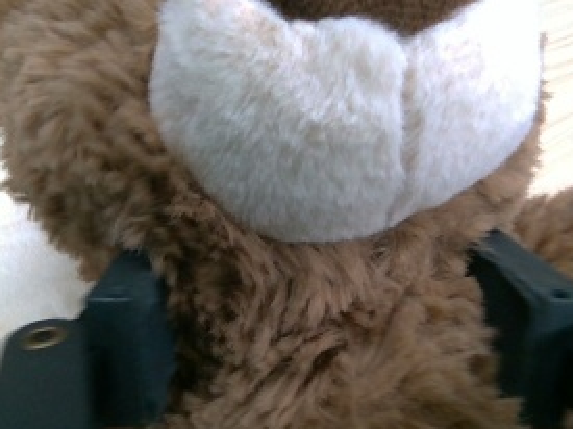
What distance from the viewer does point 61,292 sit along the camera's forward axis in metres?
0.16

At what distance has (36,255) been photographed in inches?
6.33

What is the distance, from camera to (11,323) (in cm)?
14.9

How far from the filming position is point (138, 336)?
71mm

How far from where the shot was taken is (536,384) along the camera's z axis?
74mm

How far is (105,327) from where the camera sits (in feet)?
0.23

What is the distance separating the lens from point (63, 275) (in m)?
0.16
